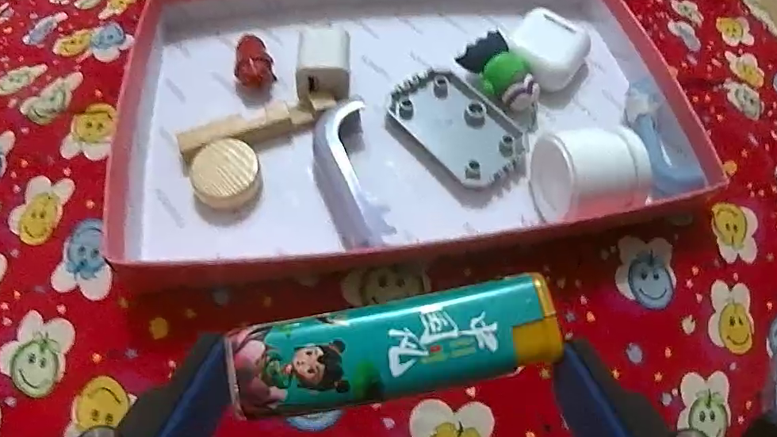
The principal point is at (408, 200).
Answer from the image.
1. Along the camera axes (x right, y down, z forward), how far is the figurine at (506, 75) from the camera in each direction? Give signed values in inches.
2.2, -2.6, 9.0
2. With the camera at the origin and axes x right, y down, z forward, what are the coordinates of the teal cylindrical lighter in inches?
0.3, 1.2, 4.2
